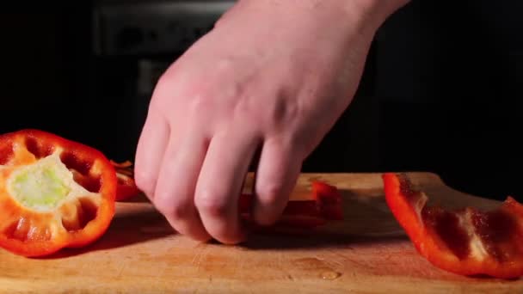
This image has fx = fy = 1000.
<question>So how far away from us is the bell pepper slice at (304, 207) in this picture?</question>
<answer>24.1 inches</answer>
